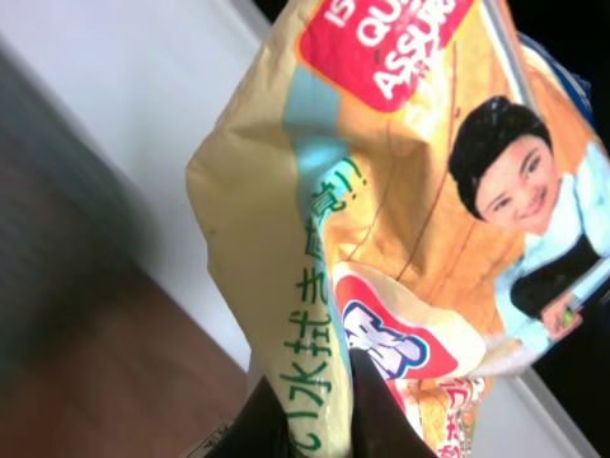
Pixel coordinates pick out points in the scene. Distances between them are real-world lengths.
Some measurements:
The estimated distance from the spot at pixel <156, 369> to the spot at pixel <22, 374> is 163 mm.
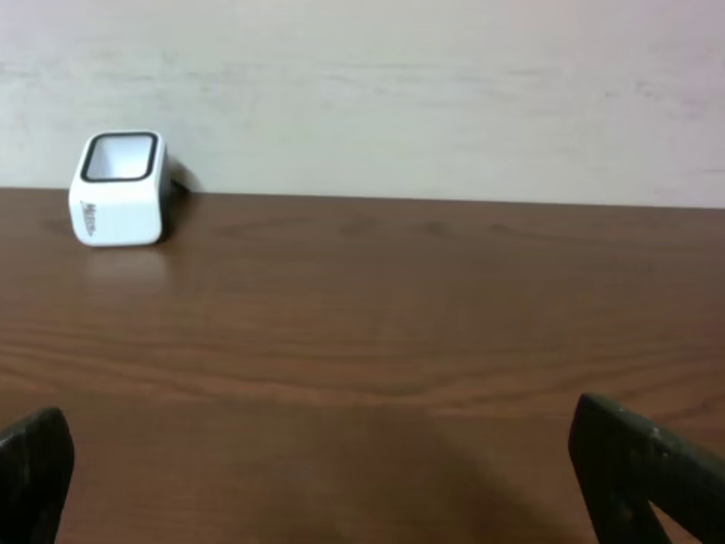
The estimated distance from the spot at pixel <319, 260> to the spot at pixel <188, 198> is 221 mm.
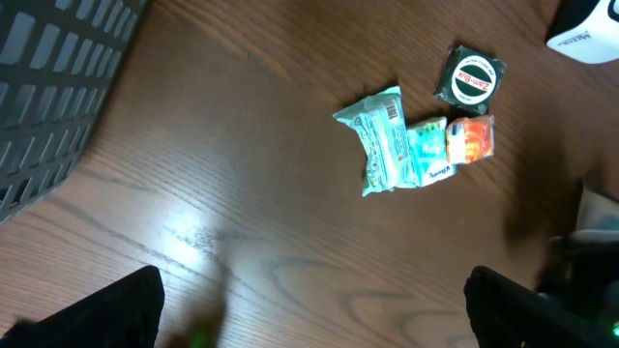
The estimated distance from the spot at pixel <556, 253> to the spot at pixel <307, 165> is 278 mm.
